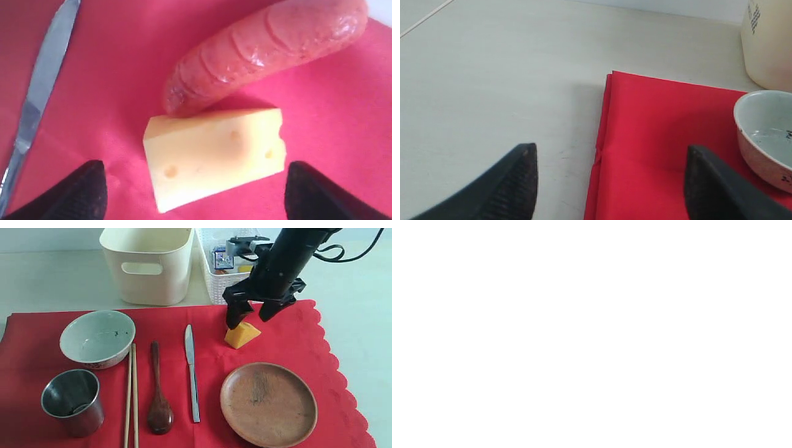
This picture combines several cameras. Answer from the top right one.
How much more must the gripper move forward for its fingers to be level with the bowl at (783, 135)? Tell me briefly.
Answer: 21.9cm along the approach axis.
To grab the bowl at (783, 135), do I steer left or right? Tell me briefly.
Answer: Should be right.
